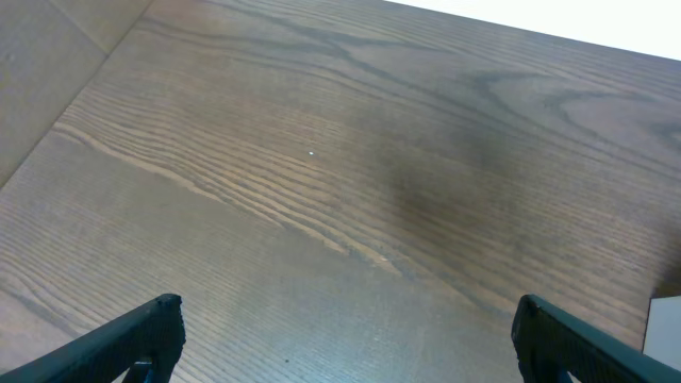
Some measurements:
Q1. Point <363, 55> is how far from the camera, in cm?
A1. 45.4 centimetres

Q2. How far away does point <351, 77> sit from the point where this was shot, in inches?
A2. 17.4 inches

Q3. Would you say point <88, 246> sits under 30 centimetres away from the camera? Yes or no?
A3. no

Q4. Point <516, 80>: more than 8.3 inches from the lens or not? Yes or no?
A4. yes

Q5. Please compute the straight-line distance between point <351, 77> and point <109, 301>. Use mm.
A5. 382 millimetres

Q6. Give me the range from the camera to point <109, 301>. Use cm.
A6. 37.0 centimetres

